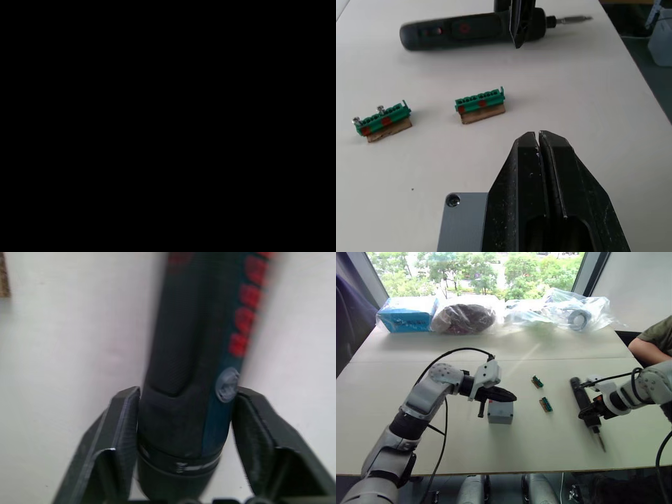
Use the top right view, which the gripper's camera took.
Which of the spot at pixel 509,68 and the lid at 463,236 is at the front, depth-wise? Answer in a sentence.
Between the spot at pixel 509,68 and the lid at 463,236, the one that comes first in depth is the lid at 463,236.
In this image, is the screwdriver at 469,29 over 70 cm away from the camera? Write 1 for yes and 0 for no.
0
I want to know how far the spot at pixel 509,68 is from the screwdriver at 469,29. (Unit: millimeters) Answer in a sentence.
The spot at pixel 509,68 and the screwdriver at 469,29 sit about 67 mm from each other.
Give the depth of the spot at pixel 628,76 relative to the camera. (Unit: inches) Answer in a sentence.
The distance between the lens and the spot at pixel 628,76 is 10.9 in.
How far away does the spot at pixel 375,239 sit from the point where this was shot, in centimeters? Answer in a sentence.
The distance from the camera to the spot at pixel 375,239 is 19.1 cm.
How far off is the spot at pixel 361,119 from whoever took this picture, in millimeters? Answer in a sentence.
The distance from the camera to the spot at pixel 361,119 is 262 mm.
